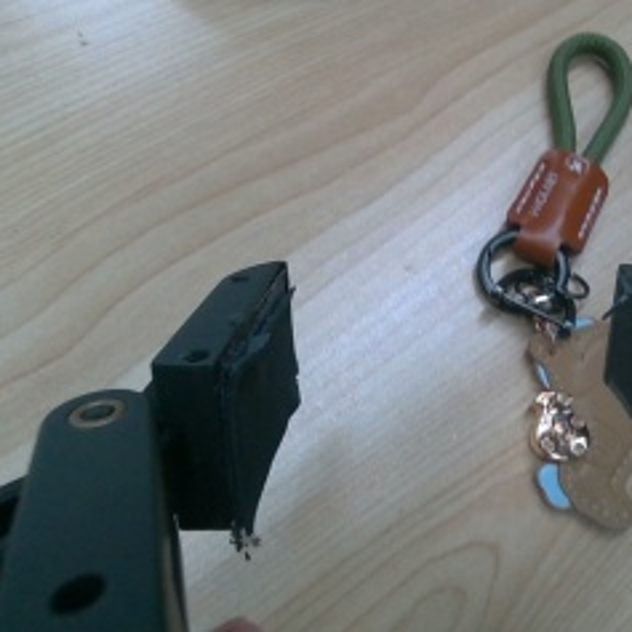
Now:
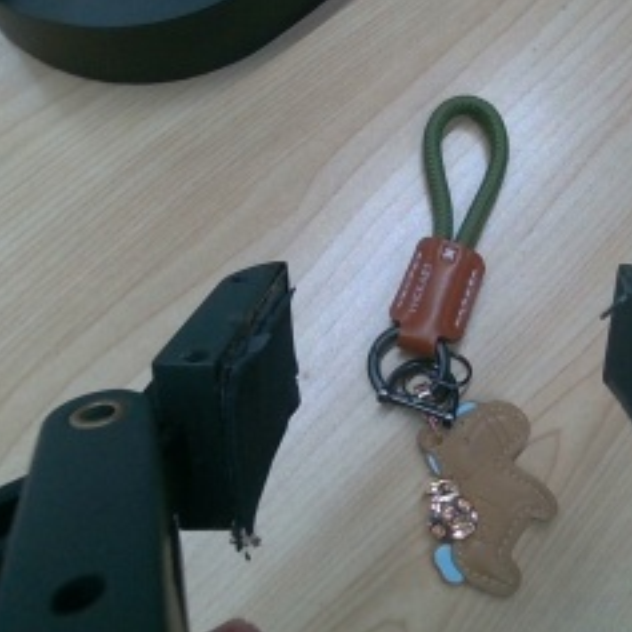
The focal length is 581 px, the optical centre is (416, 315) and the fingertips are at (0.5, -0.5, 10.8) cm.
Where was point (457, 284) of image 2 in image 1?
[581, 197]
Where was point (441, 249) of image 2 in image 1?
[568, 161]
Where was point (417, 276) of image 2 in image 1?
[540, 184]
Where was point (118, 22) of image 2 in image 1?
out of view
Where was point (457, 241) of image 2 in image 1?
[584, 157]
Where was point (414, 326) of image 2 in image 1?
[536, 229]
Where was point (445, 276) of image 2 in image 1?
[572, 187]
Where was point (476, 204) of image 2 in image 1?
[602, 130]
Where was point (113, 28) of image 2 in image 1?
out of view
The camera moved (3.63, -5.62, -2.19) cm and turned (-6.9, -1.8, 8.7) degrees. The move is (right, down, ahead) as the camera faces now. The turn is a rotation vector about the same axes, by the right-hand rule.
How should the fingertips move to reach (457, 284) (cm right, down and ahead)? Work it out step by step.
Same point in image 1: (581, 197)
Lens distortion: small
With the camera's turn undone = (581, 197) rotated by (6.9, 1.8, -8.7) degrees = (581, 94)
Disparity in y = 94 − 284 = -190 px
Pixels from centre = 94 − 315 = -221 px
Depth = (focal length × move down − pixels from centre × move ahead) ÷ disparity = (581 × (-5.62) − (-221) × (-2.19)) ÷ (-190) = (-3265.22 − 483.99) ÷ (-190) = -3749.21 ÷ (-190) = 19.7 cm
Right of the camera = (x − centre x) × depth ÷ focal length = (457 − 416) × 19.7 ÷ 581 = 1.4 cm
Down from the camera = (y − centre y) × depth ÷ focal length = (284 − 315) × 19.7 ÷ 581 = -1.1 cm
Offset = (right, down, depth) − fingertips = (1.4, -1.1, 19.7) − (0.5, -0.5, 10.8) = (0.9, -0.6, 8.9) cm
Is that point where the fingertips would close? no
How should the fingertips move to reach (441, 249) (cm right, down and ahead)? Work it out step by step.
Same point in image 1: (568, 161)
Lens distortion: small
With the camera's turn undone = (568, 161) rotated by (6.9, 1.8, -8.7) degrees = (563, 58)
Disparity in y = 58 − 249 = -191 px
Pixels from centre = 58 − 315 = -257 px
Depth = (focal length × move down − pixels from centre × move ahead) ÷ disparity = (581 × (-5.62) − (-257) × (-2.19)) ÷ (-191) = (-3265.22 − 562.83) ÷ (-191) = -3828.05 ÷ (-191) = 20.0 cm
Right of the camera = (x − centre x) × depth ÷ focal length = (441 − 416) × 20.0 ÷ 581 = 0.9 cm
Down from the camera = (y − centre y) × depth ÷ focal length = (249 − 315) × 20.0 ÷ 581 = -2.3 cm
Offset = (right, down, depth) − fingertips = (0.9, -2.3, 20.0) − (0.5, -0.5, 10.8) = (0.4, -1.8, 9.2) cm
Is that point where the fingertips would close? no
